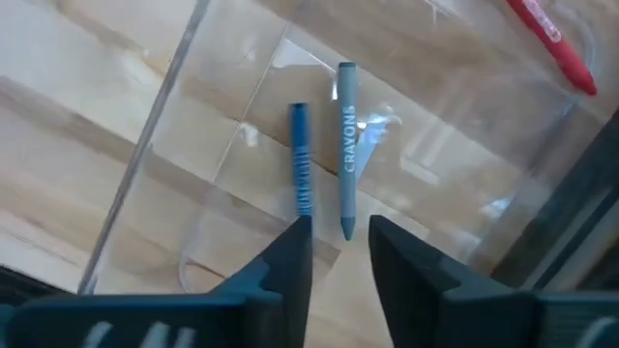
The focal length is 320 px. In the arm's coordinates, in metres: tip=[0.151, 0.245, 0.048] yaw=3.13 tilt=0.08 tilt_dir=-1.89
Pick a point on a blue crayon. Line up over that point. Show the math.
Blue crayon: at (302, 159)
Going straight down, the gripper lands at: (332, 178)
Offset right in the picture ≈ -0.016 m
Offset up in the picture ≈ 0.012 m
Picture right, in the arm's axes = (cos(yaw), sin(yaw)) = (cos(3.13), sin(3.13)) = (-1.000, 0.012)
Picture up, in the arm's axes = (-sin(yaw), cos(yaw)) = (-0.012, -1.000)
Move = offset right × picture right + offset up × picture up = -0.016 × (-1.000, 0.012) + 0.012 × (-0.012, -1.000) = (0.016, -0.012) m
New position = tip + move = (0.151, 0.245) + (0.016, -0.012) = (0.167, 0.233) m
Length of the move = √(0.016² + (-0.012)²) = 0.02000 m
Lined up before the move (within 0.02 m)? 0.02000 ≥ 0.02, so no
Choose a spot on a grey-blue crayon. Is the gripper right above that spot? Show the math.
Grey-blue crayon: at (345, 145)
Going straight down, the gripper lands at: (332, 178)
Offset right in the picture ≈ 0.006 m
Offset up in the picture ≈ 0.019 m
Picture right, in the arm's axes = (cos(yaw), sin(yaw)) = (cos(3.13), sin(3.13)) = (-1.000, 0.012)
Picture up, in the arm's axes = (-sin(yaw), cos(yaw)) = (-0.012, -1.000)
Move = offset right × picture right + offset up × picture up = 0.006 × (-1.000, 0.012) + 0.019 × (-0.012, -1.000) = (-0.006, -0.019) m
New position = tip + move = (0.151, 0.245) + (-0.006, -0.019) = (0.145, 0.226) m
Length of the move = √((-0.006)² + (-0.019)²) = 0.01992 m
Lined up (within 0.02 m)? 0.01992 < 0.02, so yes
